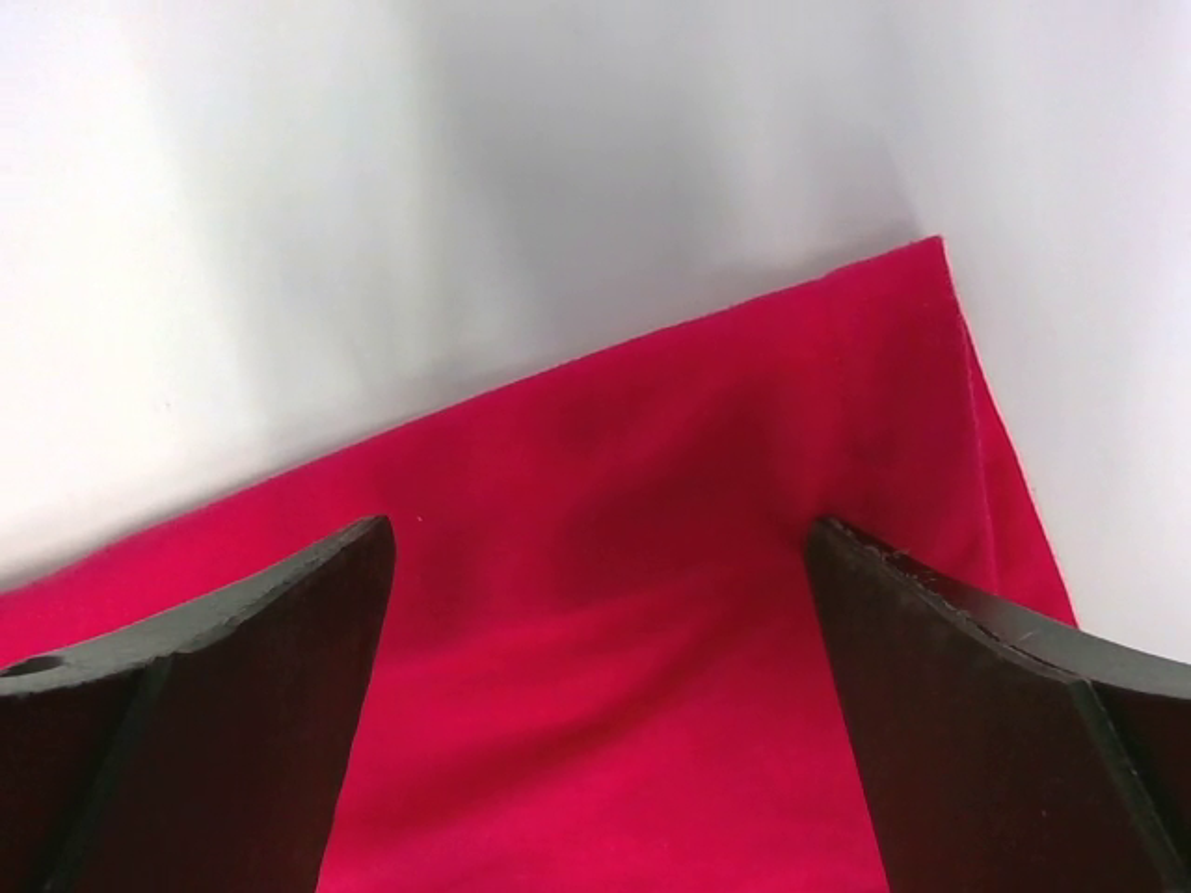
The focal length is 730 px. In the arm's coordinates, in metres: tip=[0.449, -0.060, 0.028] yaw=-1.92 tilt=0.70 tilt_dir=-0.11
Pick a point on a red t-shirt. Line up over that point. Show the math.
Red t-shirt: at (652, 559)
Going straight down, the gripper lands at: (606, 520)
Offset right in the image ≈ 0.010 m
Offset up in the image ≈ -0.009 m
Image right, in the arm's axes = (cos(yaw), sin(yaw)) = (cos(-1.92), sin(-1.92)) = (-0.342, -0.940)
Image up, in the arm's axes = (-sin(yaw), cos(yaw)) = (0.940, -0.342)
Move = offset right × image right + offset up × image up = 0.010 × (-0.342, -0.940) + (-0.009) × (0.940, -0.342) = (-0.012, -0.006) m
Goal = tip + move = (0.449, -0.060) + (-0.012, -0.006) = (0.437, -0.066) m
Length of the move = √((-0.012)² + (-0.006)²) = 0.013 m
Lined up already (within 0.02 m)? 0.013 < 0.02, so yes
